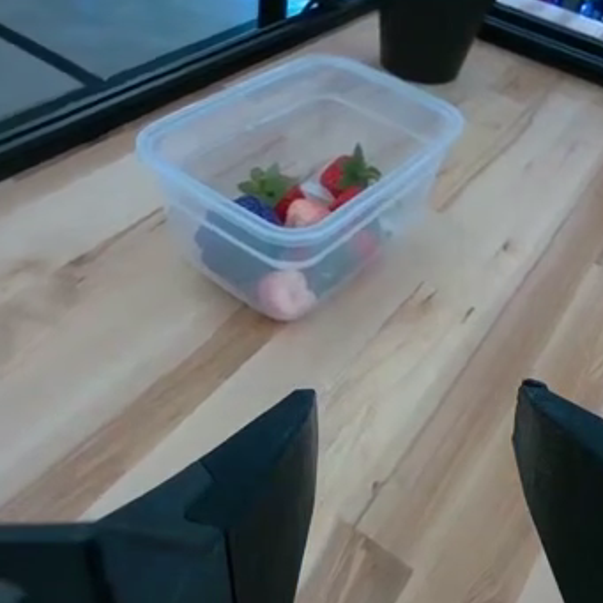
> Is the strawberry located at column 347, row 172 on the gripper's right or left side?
left
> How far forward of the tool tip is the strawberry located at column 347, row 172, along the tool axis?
30.9 cm
